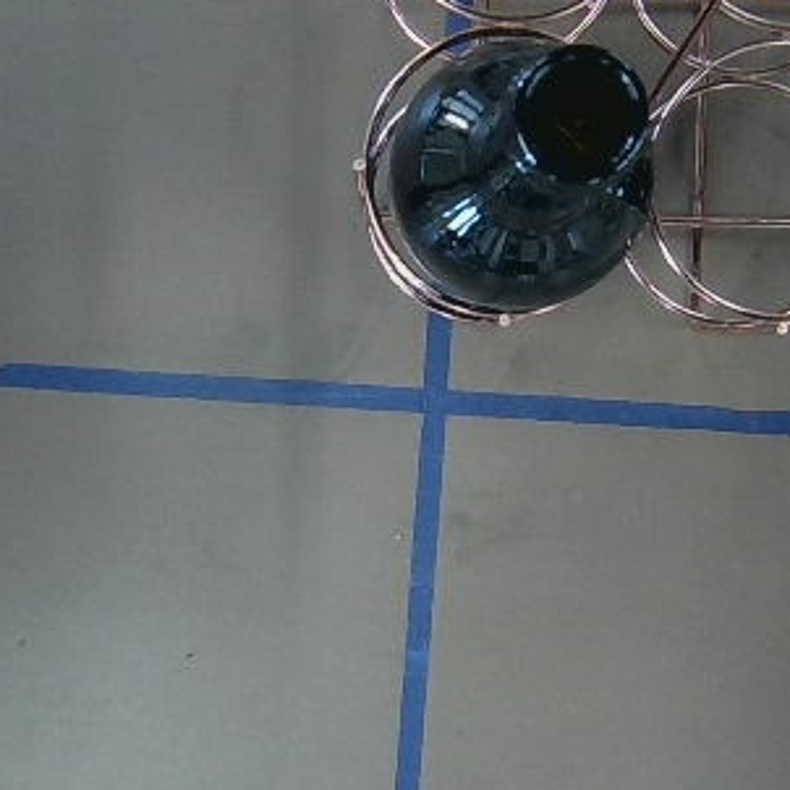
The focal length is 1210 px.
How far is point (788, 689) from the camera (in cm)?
49.2
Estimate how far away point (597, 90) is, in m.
0.227
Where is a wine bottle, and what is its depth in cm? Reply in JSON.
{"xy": [521, 153], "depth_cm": 22.9}
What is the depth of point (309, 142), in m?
0.480
